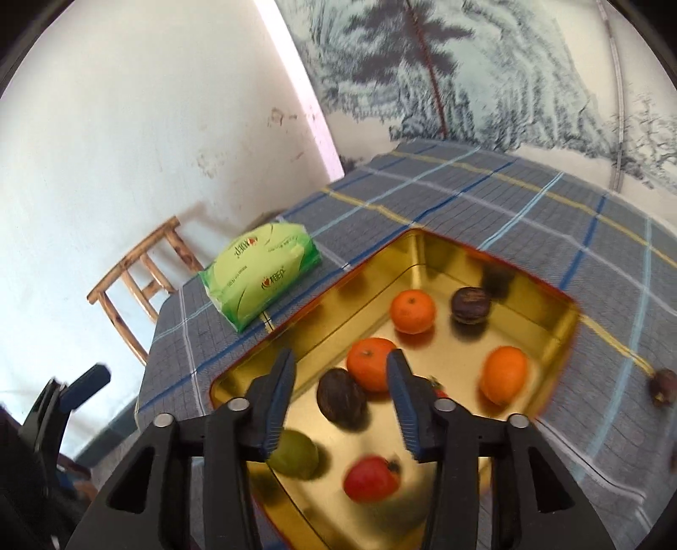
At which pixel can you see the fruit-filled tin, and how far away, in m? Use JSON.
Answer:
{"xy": [546, 292], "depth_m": 0.151}

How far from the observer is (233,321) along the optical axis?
266 mm

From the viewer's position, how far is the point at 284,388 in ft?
0.307

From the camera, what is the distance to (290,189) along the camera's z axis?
101.2 centimetres

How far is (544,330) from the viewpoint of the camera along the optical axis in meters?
0.168

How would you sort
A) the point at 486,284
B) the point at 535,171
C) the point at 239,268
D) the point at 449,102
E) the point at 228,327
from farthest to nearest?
the point at 449,102 > the point at 535,171 > the point at 228,327 > the point at 239,268 > the point at 486,284

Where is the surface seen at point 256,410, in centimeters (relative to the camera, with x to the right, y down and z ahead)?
(-2.6, 4.0, 7.4)

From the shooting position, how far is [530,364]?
158 millimetres

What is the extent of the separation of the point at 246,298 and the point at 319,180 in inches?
37.01

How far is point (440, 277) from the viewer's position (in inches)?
9.74

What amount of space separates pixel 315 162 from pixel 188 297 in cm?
86.1

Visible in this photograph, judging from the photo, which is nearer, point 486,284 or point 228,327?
point 486,284

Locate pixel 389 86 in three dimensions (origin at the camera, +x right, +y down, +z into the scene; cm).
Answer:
(14.6, -58.7, 59.1)

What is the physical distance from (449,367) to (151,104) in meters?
1.033

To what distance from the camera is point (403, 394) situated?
0.089 m

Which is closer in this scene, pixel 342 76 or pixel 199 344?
pixel 199 344

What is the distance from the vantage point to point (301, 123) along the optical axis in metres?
0.901

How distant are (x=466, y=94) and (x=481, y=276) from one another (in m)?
0.570
